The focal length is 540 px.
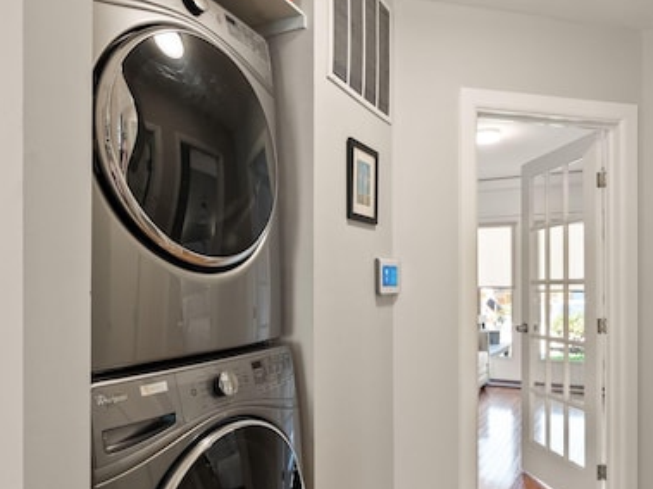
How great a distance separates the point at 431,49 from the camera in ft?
7.96

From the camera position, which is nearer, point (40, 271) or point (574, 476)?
point (40, 271)

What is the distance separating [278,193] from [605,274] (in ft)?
5.82

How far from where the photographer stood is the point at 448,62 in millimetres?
2435

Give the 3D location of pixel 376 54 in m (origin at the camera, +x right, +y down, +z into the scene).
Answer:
(0.20, -0.74, 2.17)

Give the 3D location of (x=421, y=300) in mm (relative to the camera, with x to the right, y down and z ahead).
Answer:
(422, 250, 2335)

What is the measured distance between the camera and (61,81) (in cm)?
82

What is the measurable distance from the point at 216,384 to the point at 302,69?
1.01 m

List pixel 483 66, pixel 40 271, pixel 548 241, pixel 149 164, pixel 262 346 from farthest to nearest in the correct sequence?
1. pixel 548 241
2. pixel 483 66
3. pixel 262 346
4. pixel 149 164
5. pixel 40 271

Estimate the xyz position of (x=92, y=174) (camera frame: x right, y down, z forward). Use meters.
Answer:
(-0.36, -0.11, 0.89)

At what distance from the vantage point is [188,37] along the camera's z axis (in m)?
1.19

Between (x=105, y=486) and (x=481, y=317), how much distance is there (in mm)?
6364

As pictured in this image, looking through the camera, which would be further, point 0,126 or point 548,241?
point 548,241

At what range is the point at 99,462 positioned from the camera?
2.89ft

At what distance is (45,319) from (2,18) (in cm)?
41

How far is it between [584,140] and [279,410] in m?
2.20

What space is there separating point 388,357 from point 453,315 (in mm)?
378

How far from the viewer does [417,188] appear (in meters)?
2.37

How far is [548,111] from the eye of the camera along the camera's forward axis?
2486 millimetres

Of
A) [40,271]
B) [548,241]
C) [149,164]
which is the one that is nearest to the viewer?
[40,271]

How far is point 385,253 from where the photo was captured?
2219 millimetres

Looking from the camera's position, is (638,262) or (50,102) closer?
(50,102)

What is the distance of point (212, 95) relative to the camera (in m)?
1.24
